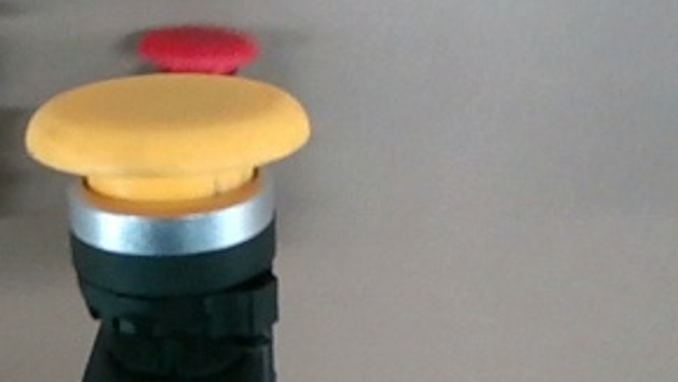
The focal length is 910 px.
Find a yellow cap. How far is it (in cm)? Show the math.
Location: (153, 139)
Edge pixels: (26, 139), (306, 139)
Span in pixels = 306 - 26 = 280 px
Physical span: about 4.1 cm
Depth = focal length * physical span / span in pixels = 910 * 4.1 / 280 = 13.3 cm
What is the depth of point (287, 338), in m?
0.34
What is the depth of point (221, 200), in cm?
12.9
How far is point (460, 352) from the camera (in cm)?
34.3
